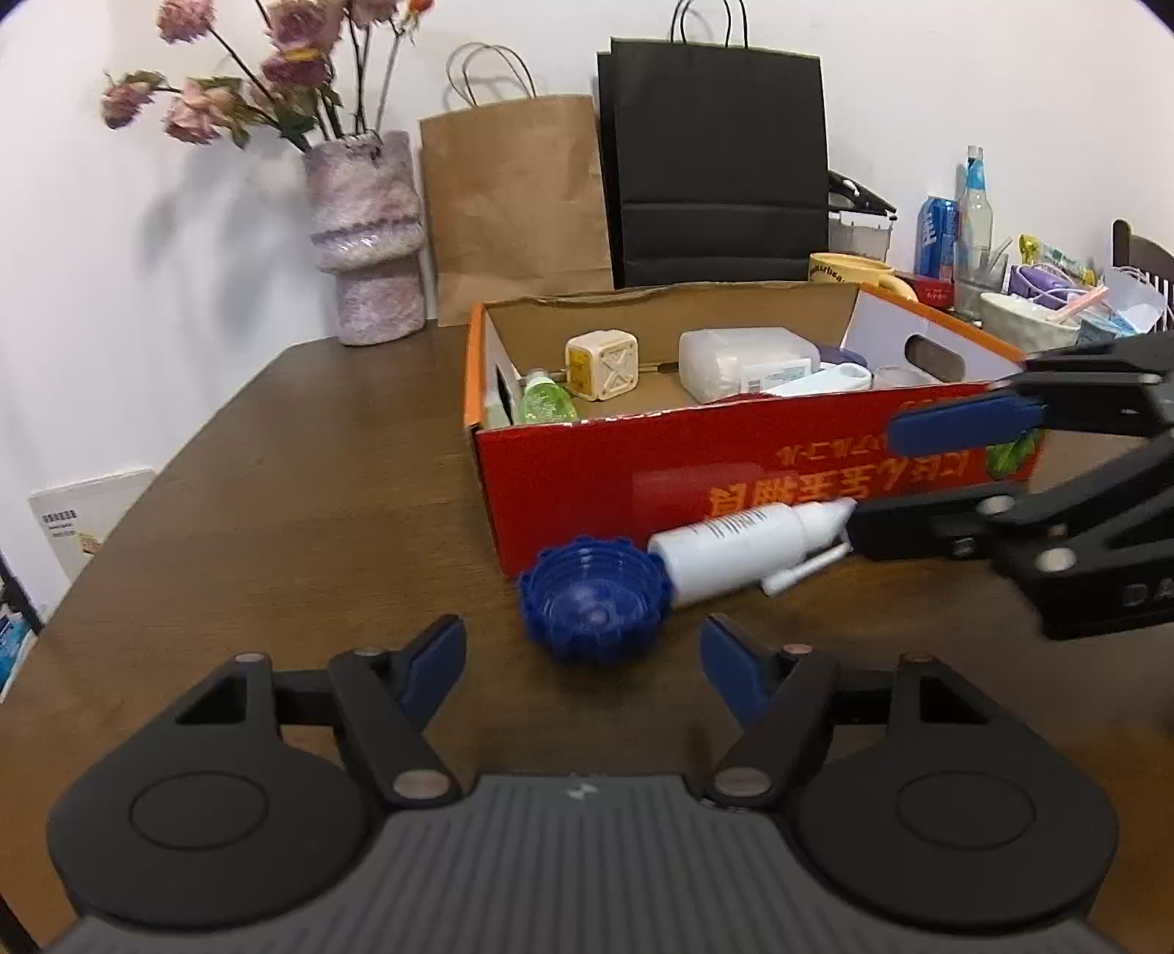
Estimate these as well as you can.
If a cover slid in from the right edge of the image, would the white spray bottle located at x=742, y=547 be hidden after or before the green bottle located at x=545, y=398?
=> Before
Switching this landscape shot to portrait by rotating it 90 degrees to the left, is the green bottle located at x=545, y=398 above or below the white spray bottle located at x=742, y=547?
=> Below
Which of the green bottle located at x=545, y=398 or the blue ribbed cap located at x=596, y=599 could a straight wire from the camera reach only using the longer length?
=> The green bottle
